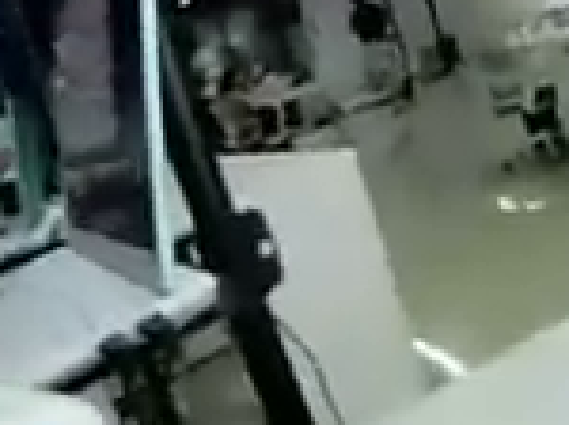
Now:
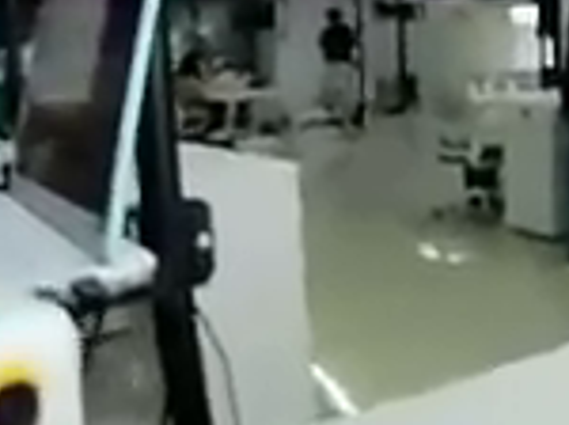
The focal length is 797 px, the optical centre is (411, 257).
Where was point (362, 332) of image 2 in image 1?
[458, 296]
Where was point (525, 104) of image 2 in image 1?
[566, 39]
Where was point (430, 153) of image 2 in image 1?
[486, 109]
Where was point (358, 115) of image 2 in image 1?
[407, 89]
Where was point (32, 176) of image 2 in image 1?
[86, 226]
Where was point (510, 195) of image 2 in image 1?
out of view
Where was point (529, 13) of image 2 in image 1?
out of view
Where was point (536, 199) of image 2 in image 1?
out of view
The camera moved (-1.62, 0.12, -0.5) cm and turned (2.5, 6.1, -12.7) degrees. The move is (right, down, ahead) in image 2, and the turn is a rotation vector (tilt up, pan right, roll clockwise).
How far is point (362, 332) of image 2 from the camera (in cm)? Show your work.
Match in image 1: (458, 296)
Lens distortion: small
With the camera's turn undone = (458, 296) rotated by (-2.5, -6.1, 12.7) degrees = (360, 331)
Disparity in x = 360 - 362 = -2 px, too small to triangulate
Depth by eye ≈ 294.4 cm
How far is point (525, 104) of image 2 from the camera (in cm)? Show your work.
Match in image 1: (566, 39)
Lens distortion: too large to triangulate
Depth by eye ≈ 423.7 cm
